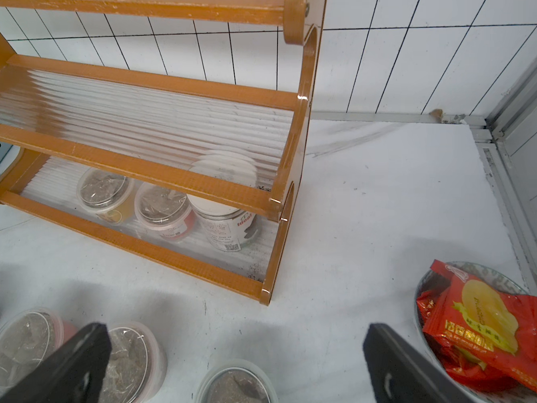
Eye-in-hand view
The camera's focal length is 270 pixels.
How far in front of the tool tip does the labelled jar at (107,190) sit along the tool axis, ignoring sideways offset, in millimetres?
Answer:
264 millimetres.
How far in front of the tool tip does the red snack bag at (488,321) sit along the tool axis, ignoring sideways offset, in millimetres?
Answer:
108 millimetres.
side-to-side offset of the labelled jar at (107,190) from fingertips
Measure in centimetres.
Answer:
Left by 18.0 centimetres.
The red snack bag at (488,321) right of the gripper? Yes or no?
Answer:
Yes.
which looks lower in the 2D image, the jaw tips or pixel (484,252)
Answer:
The jaw tips.
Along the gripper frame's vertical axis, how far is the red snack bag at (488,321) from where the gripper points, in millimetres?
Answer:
Down by 129 millimetres.
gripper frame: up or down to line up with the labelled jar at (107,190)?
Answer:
Down.
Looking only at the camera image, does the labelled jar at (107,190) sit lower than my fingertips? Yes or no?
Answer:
No.
